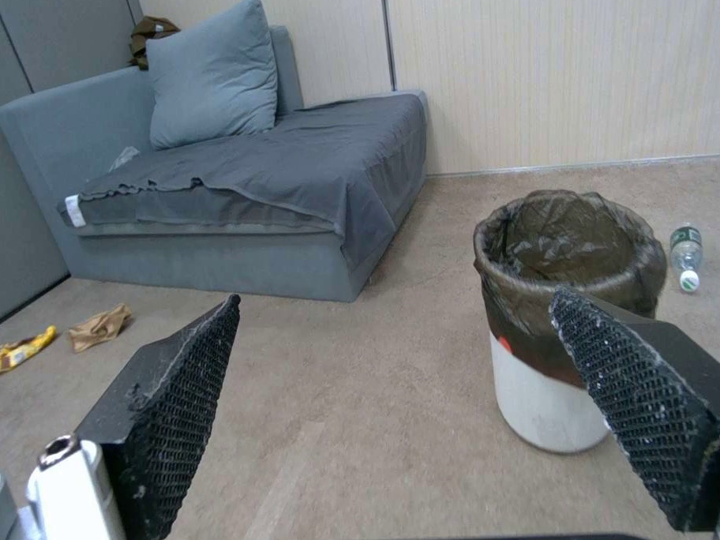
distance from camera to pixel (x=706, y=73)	45.3 inches.
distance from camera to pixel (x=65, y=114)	56.7 inches.
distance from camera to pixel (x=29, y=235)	55.9 inches.
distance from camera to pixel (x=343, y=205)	35.7 inches.
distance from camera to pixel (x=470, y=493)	23.5 inches.
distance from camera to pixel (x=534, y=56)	51.4 inches.
